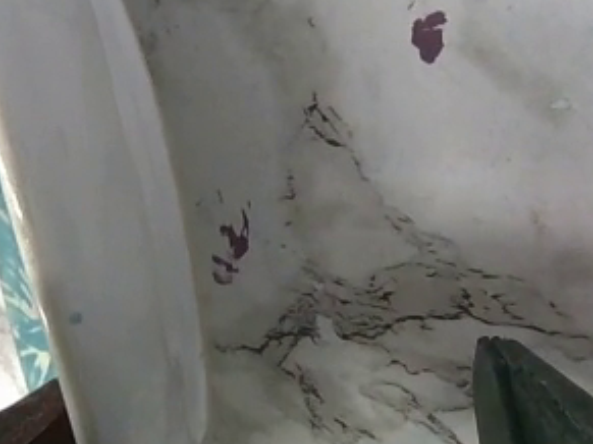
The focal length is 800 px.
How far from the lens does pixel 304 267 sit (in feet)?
0.635

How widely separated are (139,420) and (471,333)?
2.97 inches

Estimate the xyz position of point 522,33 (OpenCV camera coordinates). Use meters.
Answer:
(0.040, -0.033, 0.140)

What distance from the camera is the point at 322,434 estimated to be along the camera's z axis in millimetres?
206

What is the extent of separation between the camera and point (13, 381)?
1.056ft

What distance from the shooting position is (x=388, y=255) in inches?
6.89

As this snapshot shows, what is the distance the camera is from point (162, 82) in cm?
20.9

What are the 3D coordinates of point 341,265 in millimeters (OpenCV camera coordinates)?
(11, 10, 185)

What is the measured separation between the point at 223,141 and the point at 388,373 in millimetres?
69

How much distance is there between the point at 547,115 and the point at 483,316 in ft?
0.146

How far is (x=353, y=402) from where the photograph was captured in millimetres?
196

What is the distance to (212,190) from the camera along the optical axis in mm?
208

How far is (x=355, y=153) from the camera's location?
0.173 meters

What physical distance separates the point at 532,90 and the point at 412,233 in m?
0.041

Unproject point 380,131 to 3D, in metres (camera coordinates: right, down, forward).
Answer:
(0.018, -0.019, 0.167)

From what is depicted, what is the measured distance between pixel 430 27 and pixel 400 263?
51 mm

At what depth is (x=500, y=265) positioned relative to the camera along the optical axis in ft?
0.513
